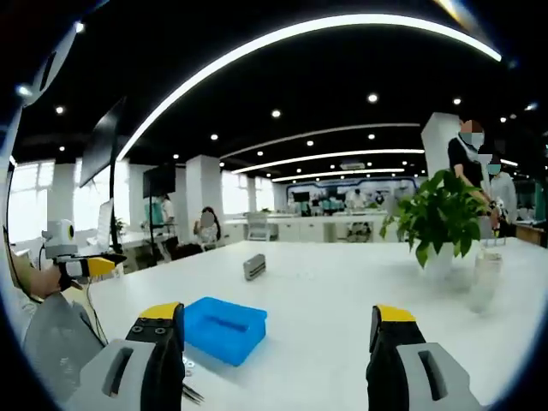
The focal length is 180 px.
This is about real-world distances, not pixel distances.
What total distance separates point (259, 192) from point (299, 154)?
54.98 inches

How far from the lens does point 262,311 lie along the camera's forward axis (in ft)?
0.997

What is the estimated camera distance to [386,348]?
0.238 feet

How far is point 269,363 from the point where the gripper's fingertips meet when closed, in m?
0.186

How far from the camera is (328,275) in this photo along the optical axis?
537 millimetres

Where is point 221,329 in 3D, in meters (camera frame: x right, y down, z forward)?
(-0.112, 0.223, 0.305)

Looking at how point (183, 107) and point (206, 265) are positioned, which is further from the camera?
point (183, 107)

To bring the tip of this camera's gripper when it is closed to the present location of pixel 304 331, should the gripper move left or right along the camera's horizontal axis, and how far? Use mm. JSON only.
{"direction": "right", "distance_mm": 48}

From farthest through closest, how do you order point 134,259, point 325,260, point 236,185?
point 236,185 → point 134,259 → point 325,260

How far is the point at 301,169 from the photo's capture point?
4.577m

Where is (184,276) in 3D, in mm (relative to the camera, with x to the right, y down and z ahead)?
(-355, 220, 608)

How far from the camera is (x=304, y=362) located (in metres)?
0.210

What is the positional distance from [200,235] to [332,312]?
252.9 cm

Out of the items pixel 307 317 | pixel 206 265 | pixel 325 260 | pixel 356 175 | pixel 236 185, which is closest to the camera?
pixel 307 317

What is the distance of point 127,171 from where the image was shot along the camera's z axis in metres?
3.153

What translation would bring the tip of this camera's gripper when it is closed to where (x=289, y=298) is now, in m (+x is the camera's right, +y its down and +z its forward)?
(0.030, 0.139, 0.301)

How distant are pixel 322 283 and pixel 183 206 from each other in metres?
4.261

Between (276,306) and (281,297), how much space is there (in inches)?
1.64

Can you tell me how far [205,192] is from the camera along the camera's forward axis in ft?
12.717

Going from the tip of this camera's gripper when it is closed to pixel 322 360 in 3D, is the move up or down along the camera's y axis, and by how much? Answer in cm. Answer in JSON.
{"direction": "down", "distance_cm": 15.5}

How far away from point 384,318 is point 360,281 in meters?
0.396

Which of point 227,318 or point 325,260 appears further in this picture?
point 325,260

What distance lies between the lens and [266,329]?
12.12 inches

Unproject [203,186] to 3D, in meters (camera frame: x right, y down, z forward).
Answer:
(-1.663, -0.746, 3.824)

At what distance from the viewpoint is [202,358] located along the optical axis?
0.219 m

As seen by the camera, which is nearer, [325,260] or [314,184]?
[325,260]

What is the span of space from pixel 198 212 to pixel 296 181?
2568 mm
